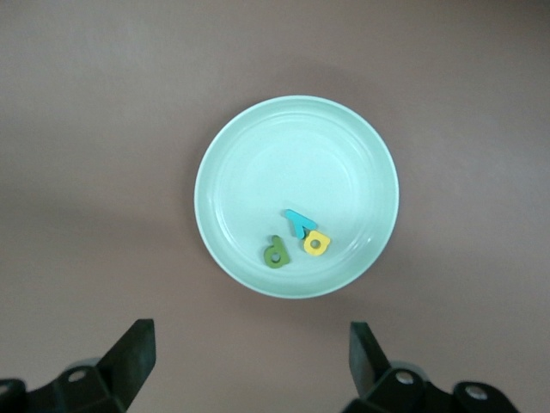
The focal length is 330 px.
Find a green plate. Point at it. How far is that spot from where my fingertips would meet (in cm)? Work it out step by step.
Where the fingertips would meet: at (255, 329), depth ≈ 16.4 cm
Green plate: at (259, 138), depth ≈ 32.7 cm
Ahead = object depth − fingertip depth = 32.7 − 16.4 = 16.3 cm
Right of the fingertips ≈ -0.7 cm
Down from the fingertips ≈ -12.7 cm
Total distance = √(ahead² + right² + down²) = √(16.3² + (-0.7)² + (-12.7)²) = 20.7 cm
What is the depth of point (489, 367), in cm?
40.2
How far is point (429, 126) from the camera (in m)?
0.343
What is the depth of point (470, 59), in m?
0.332
